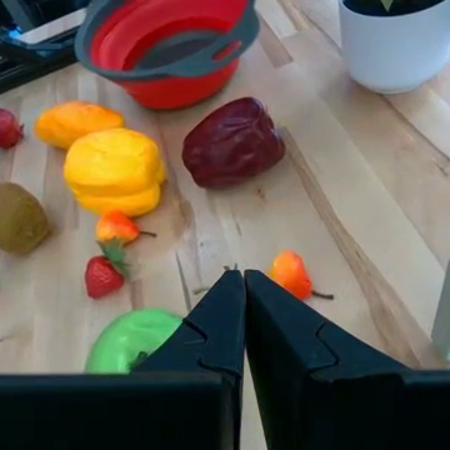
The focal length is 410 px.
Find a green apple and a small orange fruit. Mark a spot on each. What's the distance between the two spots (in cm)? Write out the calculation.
Green apple: pixel (134, 341), depth ≈ 23.0 cm
Small orange fruit: pixel (289, 273), depth ≈ 27.2 cm
Difference across the image ≈ 10.1 cm
Depth difference = 27.2 - 23.0 = 4.2 cm
Straight-line distance = √(difference across the image² + depth difference²) = √(10.1² + 4.2²) = 10.9 cm
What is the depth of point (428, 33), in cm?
31.5
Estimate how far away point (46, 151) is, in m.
0.484
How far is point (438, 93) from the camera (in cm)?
36.2
